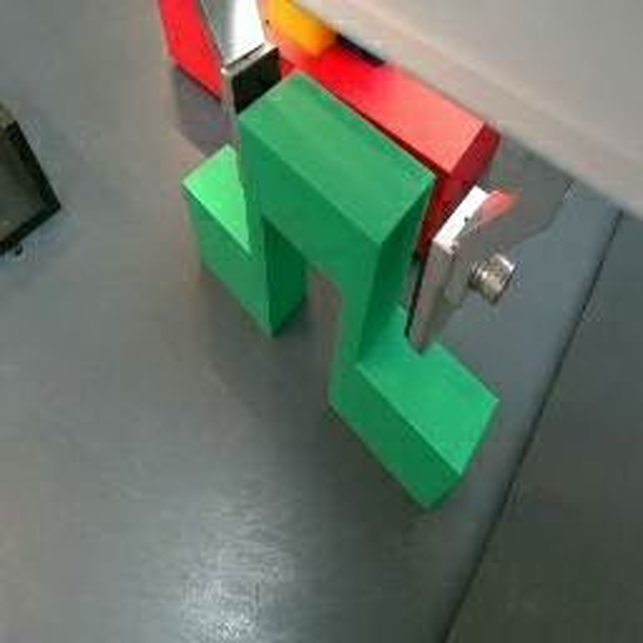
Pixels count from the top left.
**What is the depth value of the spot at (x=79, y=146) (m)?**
About 0.264m from the camera.

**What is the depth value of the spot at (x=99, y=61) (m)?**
About 0.303m from the camera.

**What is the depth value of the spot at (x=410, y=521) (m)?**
About 0.177m from the camera.

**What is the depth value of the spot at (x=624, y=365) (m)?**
About 0.179m from the camera.

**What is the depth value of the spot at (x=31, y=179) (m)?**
About 0.223m from the camera.

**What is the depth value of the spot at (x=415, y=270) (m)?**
About 0.234m from the camera.

